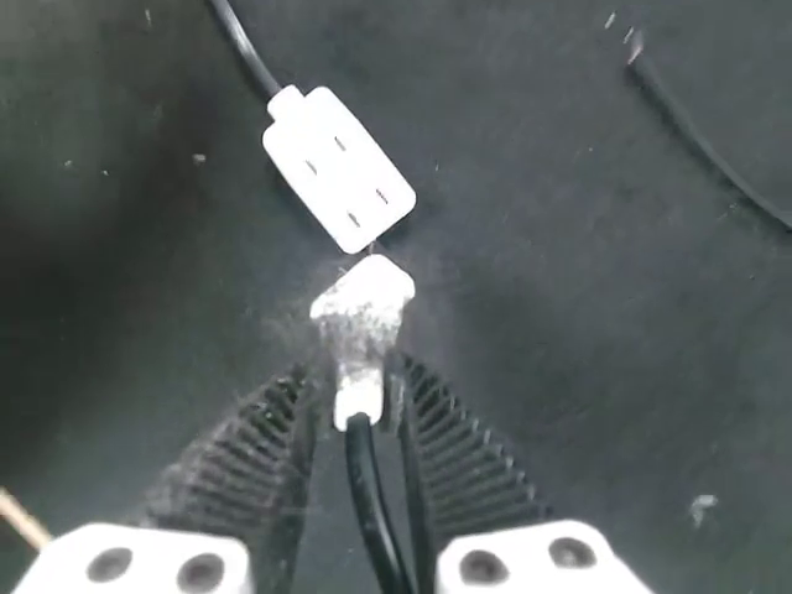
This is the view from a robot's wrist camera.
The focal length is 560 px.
the white outlet block_width (centimetres) ... 3.1
distance from camera to the white two-prong plug (centimetres) ... 11.5
object length the white outlet block (centimetres) ... 5.8
point-to-point distance the white two-prong plug at x=361, y=316–the white outlet block at x=337, y=167 (centimetres) ... 8.6
